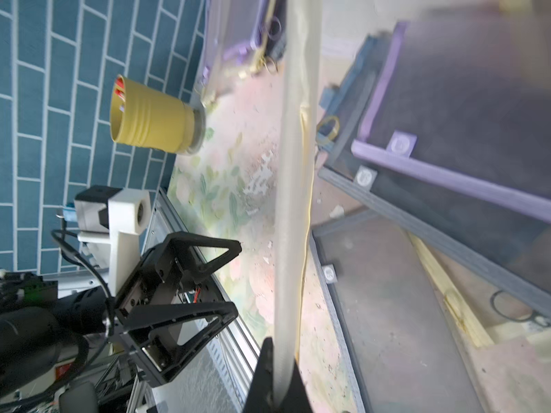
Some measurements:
Query: Point <33, 199> or point <375, 132>: which one is farther away from the camera?
Result: point <33, 199>
Query: Point <232, 364> or point <67, 308>: which one is farther away from the camera?
Result: point <232, 364>
Query: Point <201, 112> or point <522, 14>: which one is farther away from the camera?
Result: point <201, 112>
Query: What's the z-distance of point <144, 221> from the camera? Report lengths in mm. No need to be exact. Leave out the unit.
Result: 196
